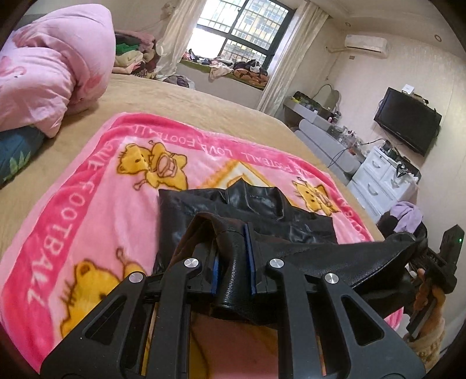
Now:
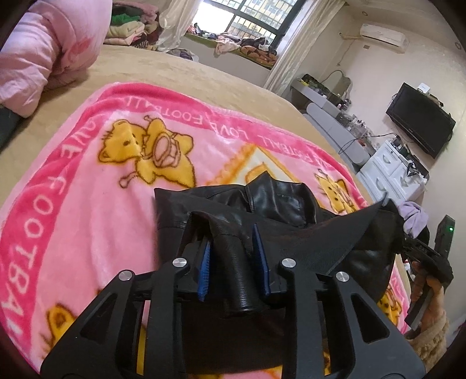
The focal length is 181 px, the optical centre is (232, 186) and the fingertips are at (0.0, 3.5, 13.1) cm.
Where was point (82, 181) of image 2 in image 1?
[106, 185]
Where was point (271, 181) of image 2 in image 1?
[244, 185]
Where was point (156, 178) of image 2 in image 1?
[159, 184]
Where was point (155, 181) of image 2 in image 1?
[159, 186]
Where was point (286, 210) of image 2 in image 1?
[259, 207]
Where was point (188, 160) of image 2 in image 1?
[183, 172]
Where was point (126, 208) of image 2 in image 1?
[138, 201]
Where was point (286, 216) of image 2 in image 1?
[259, 211]
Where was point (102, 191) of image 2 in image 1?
[121, 191]
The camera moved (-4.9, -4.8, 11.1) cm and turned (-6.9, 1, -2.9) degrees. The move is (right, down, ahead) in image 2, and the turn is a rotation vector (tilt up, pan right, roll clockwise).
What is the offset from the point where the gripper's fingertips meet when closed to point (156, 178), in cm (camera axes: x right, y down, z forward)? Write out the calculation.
Same point in image 1: (159, 184)
Lens distortion: small
With the camera's turn undone = (159, 184) rotated by (6.9, -1, 2.9) degrees = (155, 158)
Parallax in y = 158 - 178 = -20 px
Pixels from centre = 158 - 186 = -28 px
Depth = (focal length * move down - pixels from centre * move ahead) / parallax = (181 * (-4.8) - (-28) * 11.1) / (-20) = (-868.8 - (-310.8)) / (-20) = -558 / (-20) = 27.9 cm
Right of the camera: about -12.6 cm
Down from the camera: about -1.4 cm
Offset = (right, down, depth) - fingertips = (-12.6, -1.4, 27.9) - (0.0, 3.5, 13.1) = (-12.6, -4.9, 14.8) cm
Between the fingers? no
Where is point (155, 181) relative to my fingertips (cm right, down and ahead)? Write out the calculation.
Same point in image 1: (159, 186)
Lens distortion: small
With the camera's turn undone = (159, 186) rotated by (6.9, -1, 2.9) degrees = (155, 160)
Parallax in y = 160 - 181 = -21 px
Pixels from centre = 160 - 186 = -26 px
Depth = (focal length * move down - pixels from centre * move ahead) / parallax = (181 * (-4.8) - (-26) * 11.1) / (-21) = (-868.8 - (-288.6)) / (-21) = -580.2 / (-21) = 27.6 cm
Right of the camera: about -12.6 cm
Down from the camera: about -0.9 cm
Offset = (right, down, depth) - fingertips = (-12.6, -0.9, 27.6) - (0.0, 3.5, 13.1) = (-12.6, -4.4, 14.5) cm
Between the fingers? no
